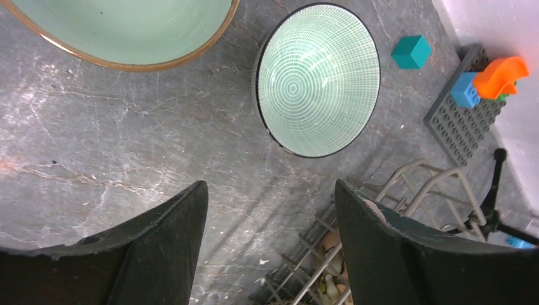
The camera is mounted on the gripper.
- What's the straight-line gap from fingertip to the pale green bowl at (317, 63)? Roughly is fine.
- 0.13 m
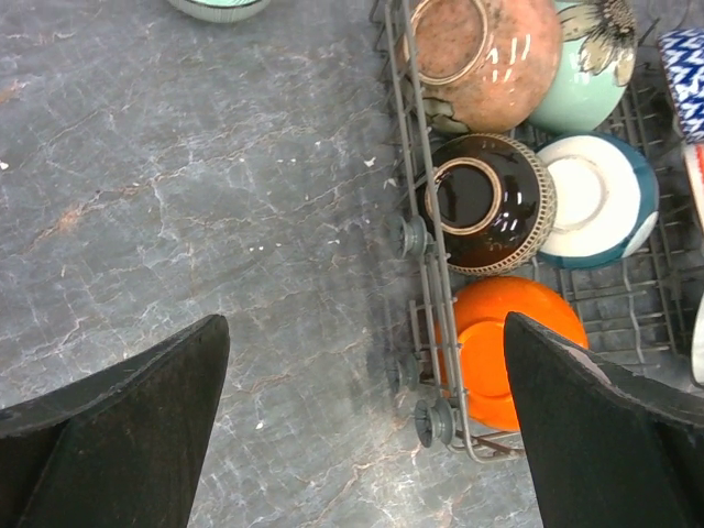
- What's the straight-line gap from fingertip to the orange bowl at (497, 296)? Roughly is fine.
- 0.21 m
